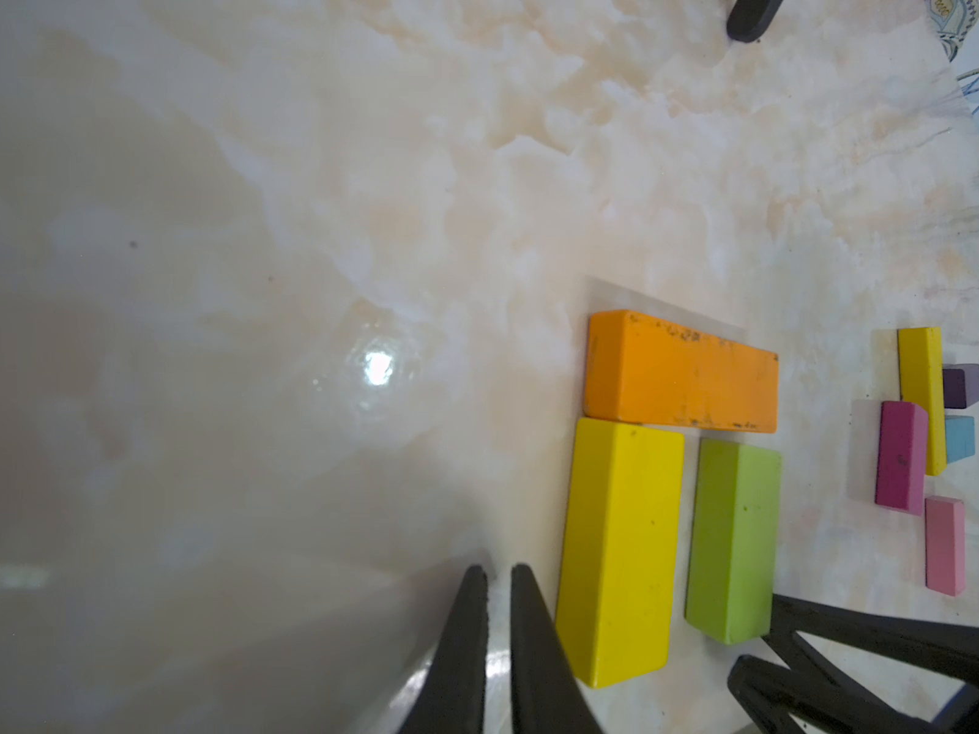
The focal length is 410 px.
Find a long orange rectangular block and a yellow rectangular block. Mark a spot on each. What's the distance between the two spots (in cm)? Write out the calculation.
Long orange rectangular block: pixel (663, 375), depth: about 11.6 cm
Yellow rectangular block: pixel (614, 602), depth: about 10.2 cm
Gap in the image plane: about 5.5 cm
Depth gap = 11.6 - 10.2 = 1.4 cm
Straight-line distance = sqrt(gap in the image plane^2 + depth gap^2) = sqrt(5.5^2 + 1.4^2) = 5.7 cm
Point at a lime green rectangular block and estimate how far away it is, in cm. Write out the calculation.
Location: (737, 498)
Edge pixels: (692, 539), (775, 546)
Size in pixels = sqrt((775 - 692)^2 + (546 - 539)^2) = 83 px
Physical size: about 3.0 cm
Distance = focal length * physical size / size in pixels = 410 * 3.0 / 83 = 14.8 cm
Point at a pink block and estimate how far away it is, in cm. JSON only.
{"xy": [904, 416], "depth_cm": 24.6}
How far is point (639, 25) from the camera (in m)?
0.14
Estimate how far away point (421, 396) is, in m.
0.09
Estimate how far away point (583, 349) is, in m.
0.12
